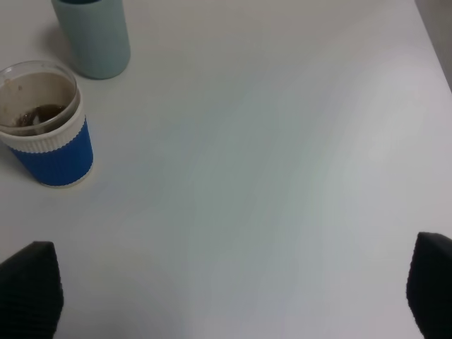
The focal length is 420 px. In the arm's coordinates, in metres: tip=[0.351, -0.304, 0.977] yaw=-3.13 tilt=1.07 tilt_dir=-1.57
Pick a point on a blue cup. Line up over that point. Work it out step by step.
Blue cup: at (46, 135)
Going straight down, the gripper lands: below the picture
Offset right in the picture ≈ -0.133 m
Offset up in the picture ≈ 0.169 m
Picture right, in the arm's axes = (cos(yaw), sin(yaw)) = (cos(-3.13), sin(-3.13)) = (-1.000, -0.012)
Picture up, in the arm's axes = (-sin(yaw), cos(yaw)) = (0.012, -1.000)
Move = offset right × picture right + offset up × picture up = -0.133 × (-1.000, -0.012) + 0.169 × (0.012, -1.000) = (0.135, -0.167) m
Goal = tip + move = (0.351, -0.304) + (0.135, -0.167) = (0.486, -0.471) m
Distance to move = √(0.135² + (-0.167)²) = 0.215 m
Lined up before moving (within 0.02 m)? 0.215 ≥ 0.02, so no
